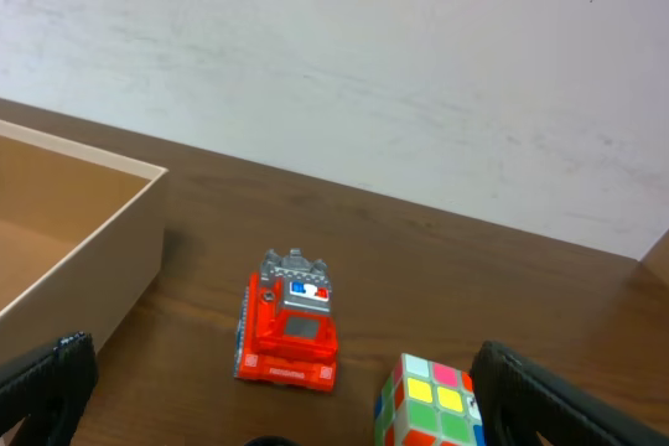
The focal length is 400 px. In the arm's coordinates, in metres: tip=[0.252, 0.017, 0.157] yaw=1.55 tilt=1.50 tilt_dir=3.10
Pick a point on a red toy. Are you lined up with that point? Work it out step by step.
Red toy: pixel (288, 345)
Where the gripper would land if lowered straight down: below the picture
Gap right in the picture ~ 0.025 m
Gap up in the picture ~ 0.127 m
Picture right, in the arm's axes = (cos(yaw), sin(yaw)) = (cos(1.55), sin(1.55)) = (0.021, 1.000)
Picture up, in the arm's axes = (-sin(yaw), cos(yaw)) = (-1.000, 0.021)
Move = gap right * picture right + gap up * picture up = 0.025 * (0.021, 1.000) + 0.127 * (-1.000, 0.021) = (-0.126, 0.028) m
Goal = tip + move = (0.252, 0.017) + (-0.126, 0.028) = (0.126, 0.045) m
Length of the move = sqrt((-0.126)**2 + 0.028**2) = 0.129 m
Lined up (within 0.02 m)? 0.129 >= 0.02, so no
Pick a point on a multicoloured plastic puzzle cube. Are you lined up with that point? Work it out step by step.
Multicoloured plastic puzzle cube: pixel (425, 404)
Where the gripper would land if lowered straight down: below the picture
Gap right in the picture ~ 0.102 m
Gap up in the picture ~ 0.082 m
Picture right, in the arm's axes = (cos(yaw), sin(yaw)) = (cos(1.55), sin(1.55)) = (0.021, 1.000)
Picture up, in the arm's axes = (-sin(yaw), cos(yaw)) = (-1.000, 0.021)
Move = gap right * picture right + gap up * picture up = 0.102 * (0.021, 1.000) + 0.082 * (-1.000, 0.021) = (-0.080, 0.104) m
Goal = tip + move = (0.252, 0.017) + (-0.080, 0.104) = (0.172, 0.121) m
Length of the move = sqrt((-0.080)**2 + 0.104**2) = 0.131 m
Lined up (within 0.02 m)? 0.131 >= 0.02, so no
